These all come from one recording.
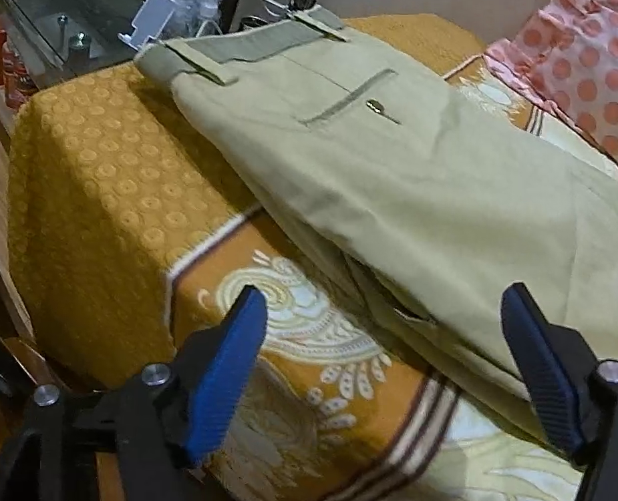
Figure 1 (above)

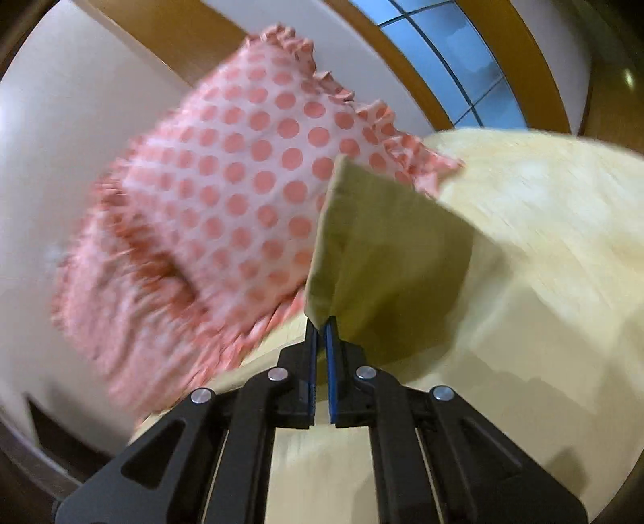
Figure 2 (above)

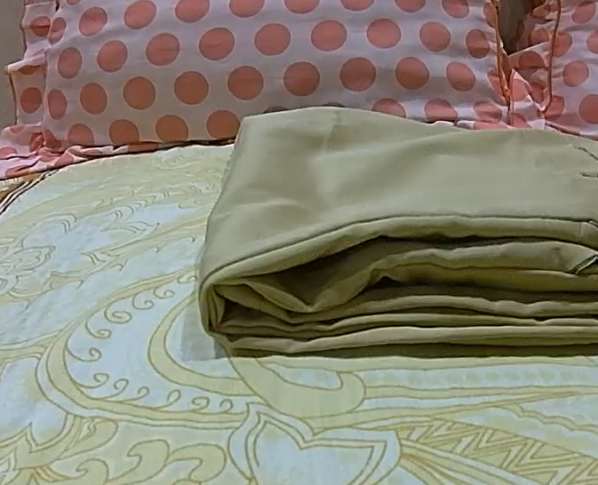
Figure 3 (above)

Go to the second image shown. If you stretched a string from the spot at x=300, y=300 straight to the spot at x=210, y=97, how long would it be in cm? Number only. 29.2
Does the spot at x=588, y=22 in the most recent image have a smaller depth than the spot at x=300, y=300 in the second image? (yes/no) No
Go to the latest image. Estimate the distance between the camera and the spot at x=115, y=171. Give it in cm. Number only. 38.6
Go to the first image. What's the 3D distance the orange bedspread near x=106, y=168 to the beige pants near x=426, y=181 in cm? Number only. 13.7
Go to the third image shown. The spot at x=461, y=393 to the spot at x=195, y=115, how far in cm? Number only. 35.0
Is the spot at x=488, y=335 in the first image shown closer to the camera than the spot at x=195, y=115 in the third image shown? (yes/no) Yes
